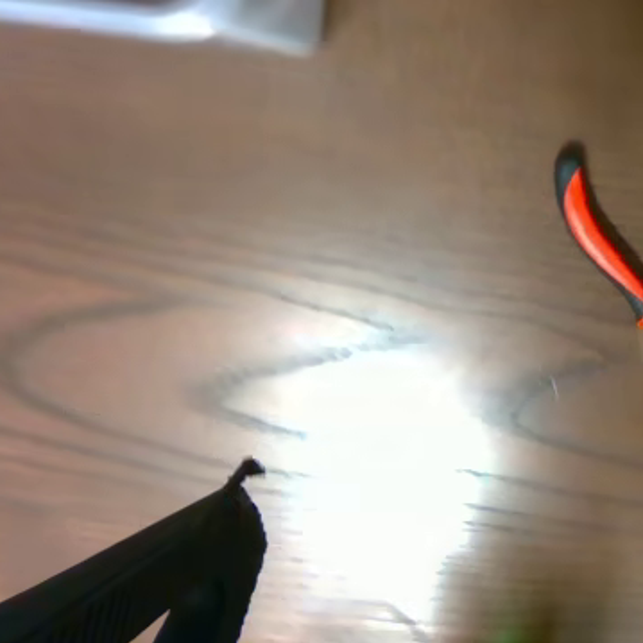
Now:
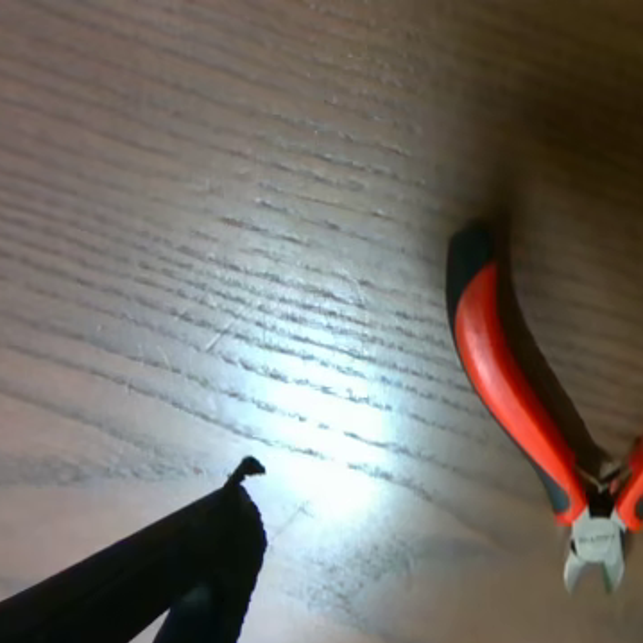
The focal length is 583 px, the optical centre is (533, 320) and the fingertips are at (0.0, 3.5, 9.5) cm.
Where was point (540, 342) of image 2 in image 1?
[611, 218]
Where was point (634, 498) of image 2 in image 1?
out of view
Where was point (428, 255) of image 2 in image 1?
[540, 177]
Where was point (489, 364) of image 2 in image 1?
[588, 233]
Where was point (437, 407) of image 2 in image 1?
[551, 270]
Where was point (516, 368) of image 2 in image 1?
[602, 234]
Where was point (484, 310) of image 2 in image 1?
[579, 202]
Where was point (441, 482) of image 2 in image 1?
[564, 320]
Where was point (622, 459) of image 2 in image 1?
out of view
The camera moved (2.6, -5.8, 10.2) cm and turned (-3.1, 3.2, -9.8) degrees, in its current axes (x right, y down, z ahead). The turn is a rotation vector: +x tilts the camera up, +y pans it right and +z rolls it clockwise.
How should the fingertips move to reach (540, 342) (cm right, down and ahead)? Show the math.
In image 1: (611, 218)
Lens distortion: small
Corrected for the turn = (611, 218) rotated by (3.1, -3.2, 9.8) degrees = (598, 198)
Disparity in y = 198 − 342 = -144 px
Pixels from centre = 198 − 320 = -122 px
Depth = (focal length × move down − pixels from centre × move ahead) ÷ disparity = (583 × (-5.8) − (-122) × 10.2) ÷ (-144) = (-3381.4 − (-1244.4)) ÷ (-144) = -2137 ÷ (-144) = 14.8 cm
Right of the camera = (x − centre x) × depth ÷ focal length = (540 − 533) × 14.8 ÷ 583 = 0.2 cm
Down from the camera = (y − centre y) × depth ÷ focal length = (342 − 320) × 14.8 ÷ 583 = 0.6 cm
From the fingertips = (right, down, depth) − fingertips = (0.2, 0.6, 14.8) − (0.0, 3.5, 9.5) = (0.2, -2.9, 5.3) cm
Between the fingers? no
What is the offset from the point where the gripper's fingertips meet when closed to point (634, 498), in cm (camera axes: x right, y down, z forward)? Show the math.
In image 1: out of view, so can't triangulate
Estimated depth ≈ 15.0 cm
Right of the camera = (x − centre x) × depth ÷ focal length = (634 − 533) × 15.0 ÷ 583 = 2.6 cm
Down from the camera = (y − centre y) × depth ÷ focal length = (498 − 320) × 15.0 ÷ 583 = 4.6 cm
From the fingertips = (right, down, depth) − fingertips = (2.6, 4.6, 15.0) − (0.0, 3.5, 9.5) = (2.6, 1.1, 5.5) cm
Between the fingers? no
